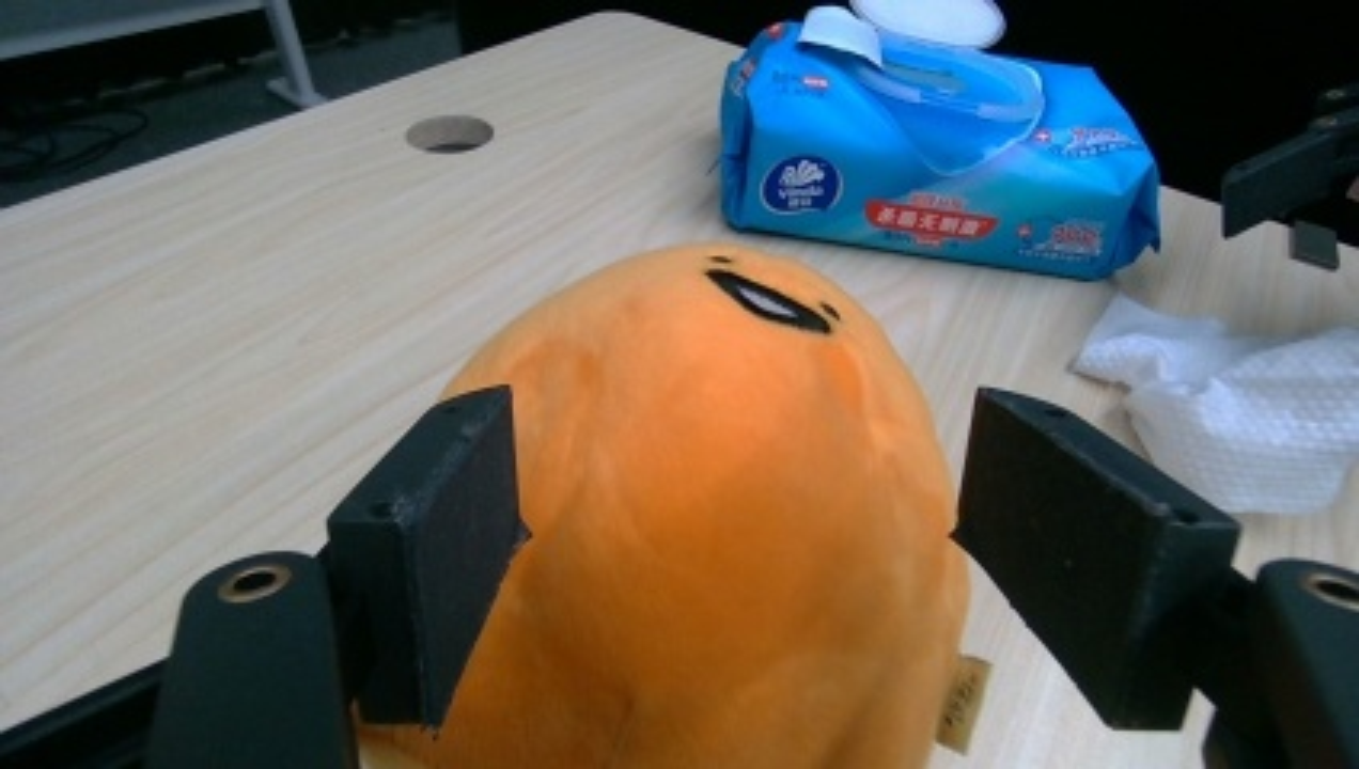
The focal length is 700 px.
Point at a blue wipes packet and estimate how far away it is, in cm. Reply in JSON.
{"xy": [918, 148], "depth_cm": 30.9}
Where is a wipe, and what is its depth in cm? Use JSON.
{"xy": [1242, 402], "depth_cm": 23.2}
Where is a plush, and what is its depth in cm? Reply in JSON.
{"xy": [722, 626], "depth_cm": 10.8}
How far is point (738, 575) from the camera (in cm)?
9.6
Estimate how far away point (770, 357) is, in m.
0.127
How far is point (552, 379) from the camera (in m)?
0.119
